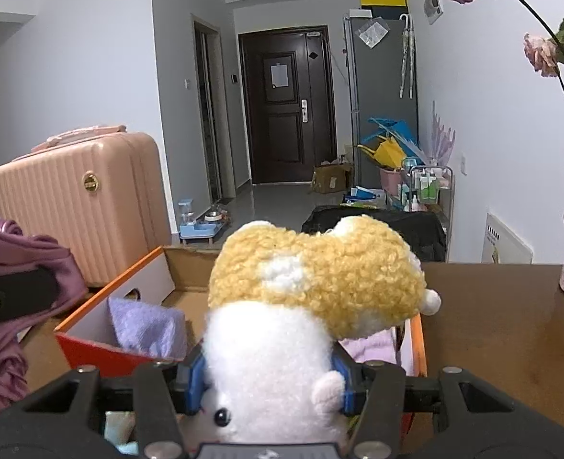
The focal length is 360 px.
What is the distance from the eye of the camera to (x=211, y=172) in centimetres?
369.7

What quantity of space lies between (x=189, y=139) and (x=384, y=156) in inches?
68.63

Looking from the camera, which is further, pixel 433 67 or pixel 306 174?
pixel 306 174

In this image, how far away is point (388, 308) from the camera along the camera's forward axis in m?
0.14

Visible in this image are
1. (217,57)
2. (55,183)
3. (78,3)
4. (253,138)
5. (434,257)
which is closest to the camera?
(55,183)

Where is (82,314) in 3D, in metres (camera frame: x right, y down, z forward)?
(-0.209, 0.085, 0.324)

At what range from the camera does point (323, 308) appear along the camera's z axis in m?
0.13

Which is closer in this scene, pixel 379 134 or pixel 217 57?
pixel 379 134

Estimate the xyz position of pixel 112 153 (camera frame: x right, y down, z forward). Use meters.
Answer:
(-0.231, -0.109, 0.445)

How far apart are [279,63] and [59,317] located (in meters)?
4.61

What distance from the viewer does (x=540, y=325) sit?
349 mm

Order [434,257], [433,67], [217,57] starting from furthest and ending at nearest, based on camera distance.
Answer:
[217,57]
[433,67]
[434,257]

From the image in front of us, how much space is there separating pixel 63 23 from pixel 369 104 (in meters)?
2.82

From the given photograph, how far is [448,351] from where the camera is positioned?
33.3 cm

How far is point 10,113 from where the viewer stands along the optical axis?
2.75 meters

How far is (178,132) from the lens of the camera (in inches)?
114.66

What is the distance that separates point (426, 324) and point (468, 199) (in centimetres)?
144.6

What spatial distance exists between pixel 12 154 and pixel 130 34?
1.84m

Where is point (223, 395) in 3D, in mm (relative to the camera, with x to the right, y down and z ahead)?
(-17, 48, 94)

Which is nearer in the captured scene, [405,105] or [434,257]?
[434,257]

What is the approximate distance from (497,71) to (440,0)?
85.4 centimetres

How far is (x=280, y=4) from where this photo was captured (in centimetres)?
404.1

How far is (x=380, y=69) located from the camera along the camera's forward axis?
2.64 m
